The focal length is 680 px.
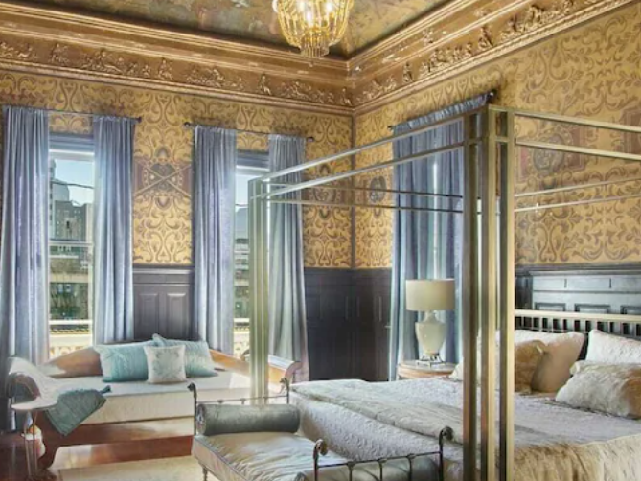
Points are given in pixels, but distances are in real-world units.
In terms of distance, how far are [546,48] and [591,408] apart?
298 cm

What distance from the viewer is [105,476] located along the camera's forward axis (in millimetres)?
4744

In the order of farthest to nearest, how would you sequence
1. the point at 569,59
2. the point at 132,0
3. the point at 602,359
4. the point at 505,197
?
1. the point at 132,0
2. the point at 569,59
3. the point at 602,359
4. the point at 505,197

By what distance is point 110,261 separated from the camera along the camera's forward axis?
6440 millimetres

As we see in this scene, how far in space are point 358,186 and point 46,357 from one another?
3.76m

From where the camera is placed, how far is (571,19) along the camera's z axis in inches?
213

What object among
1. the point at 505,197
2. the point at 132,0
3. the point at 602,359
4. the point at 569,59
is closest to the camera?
the point at 505,197

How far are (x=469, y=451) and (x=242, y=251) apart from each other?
193 inches

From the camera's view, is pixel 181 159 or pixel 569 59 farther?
pixel 181 159

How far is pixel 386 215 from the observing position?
24.3 feet

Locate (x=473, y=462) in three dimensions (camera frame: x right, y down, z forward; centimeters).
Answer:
(61, 89, 279)

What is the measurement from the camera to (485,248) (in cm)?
284

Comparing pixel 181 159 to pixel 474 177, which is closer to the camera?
pixel 474 177

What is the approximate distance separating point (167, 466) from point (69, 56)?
4004mm

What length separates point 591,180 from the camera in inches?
204

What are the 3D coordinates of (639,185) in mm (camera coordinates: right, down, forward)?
(2149, -368, 4931)

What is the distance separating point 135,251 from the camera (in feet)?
22.1

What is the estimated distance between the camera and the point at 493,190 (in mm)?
2822

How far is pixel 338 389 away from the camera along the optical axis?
14.3 feet

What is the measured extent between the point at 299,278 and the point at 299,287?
0.34 feet

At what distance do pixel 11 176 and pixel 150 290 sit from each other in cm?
174

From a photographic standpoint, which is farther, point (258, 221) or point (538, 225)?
point (538, 225)

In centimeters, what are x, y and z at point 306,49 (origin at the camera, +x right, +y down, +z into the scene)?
(-11, -130, 470)
